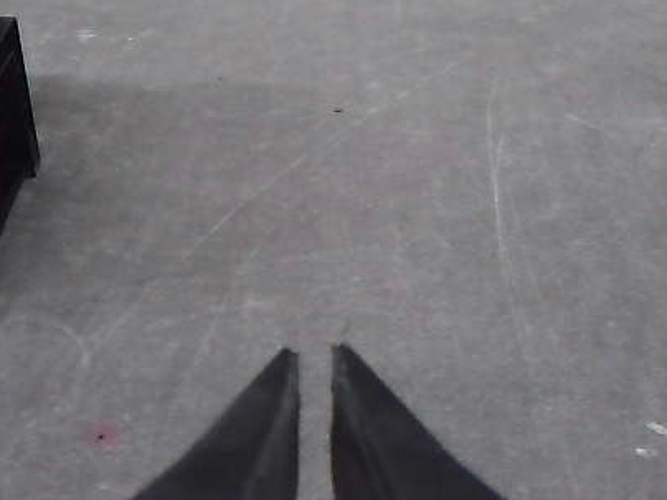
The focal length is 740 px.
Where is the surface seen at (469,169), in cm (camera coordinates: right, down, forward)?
(7.4, -4.4, 40.7)

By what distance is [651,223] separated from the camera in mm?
379

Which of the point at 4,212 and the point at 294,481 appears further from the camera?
the point at 4,212

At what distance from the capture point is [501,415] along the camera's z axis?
0.894ft

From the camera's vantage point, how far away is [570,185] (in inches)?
15.84

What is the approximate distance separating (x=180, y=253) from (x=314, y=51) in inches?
9.56

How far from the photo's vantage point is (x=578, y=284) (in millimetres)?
336

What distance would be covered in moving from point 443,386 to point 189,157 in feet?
0.623

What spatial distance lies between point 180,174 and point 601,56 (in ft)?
1.132

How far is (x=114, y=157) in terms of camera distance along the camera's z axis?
0.386 m

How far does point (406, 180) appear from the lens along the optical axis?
392 millimetres

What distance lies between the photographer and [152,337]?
287 mm

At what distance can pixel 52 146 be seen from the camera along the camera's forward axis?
15.33 inches

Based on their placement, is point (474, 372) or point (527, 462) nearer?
point (527, 462)

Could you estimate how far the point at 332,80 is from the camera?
48.6 cm

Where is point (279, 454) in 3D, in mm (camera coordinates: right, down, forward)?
(-6, 24, 90)

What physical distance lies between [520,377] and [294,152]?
18.0 centimetres

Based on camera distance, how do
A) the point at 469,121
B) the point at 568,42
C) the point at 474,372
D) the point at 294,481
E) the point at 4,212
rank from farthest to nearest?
the point at 568,42 > the point at 469,121 > the point at 4,212 > the point at 474,372 > the point at 294,481

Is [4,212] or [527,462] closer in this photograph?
[527,462]

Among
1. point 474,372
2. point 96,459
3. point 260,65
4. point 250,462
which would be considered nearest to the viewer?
point 250,462

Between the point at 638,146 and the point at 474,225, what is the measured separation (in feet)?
0.478

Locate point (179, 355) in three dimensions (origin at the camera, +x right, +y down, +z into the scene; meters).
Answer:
(-0.058, 0.039, 0.281)

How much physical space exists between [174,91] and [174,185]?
107mm
